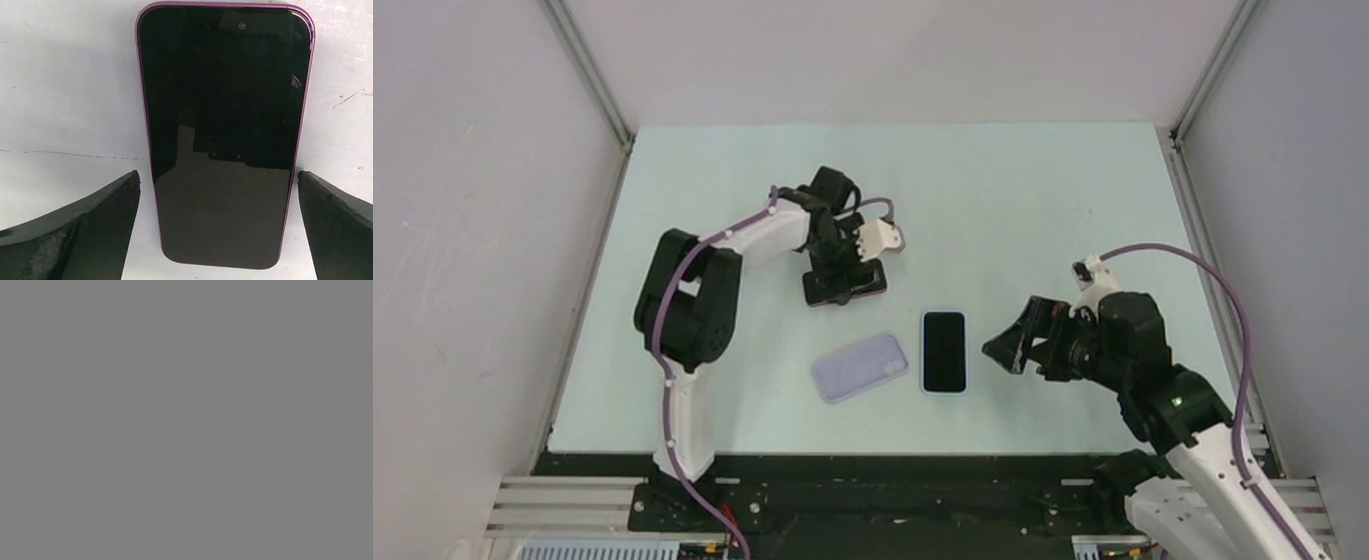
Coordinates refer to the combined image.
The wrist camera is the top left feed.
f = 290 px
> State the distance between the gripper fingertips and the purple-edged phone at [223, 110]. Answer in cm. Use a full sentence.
From the fingertips, the distance to the purple-edged phone at [223, 110] comes to 4 centimetres.
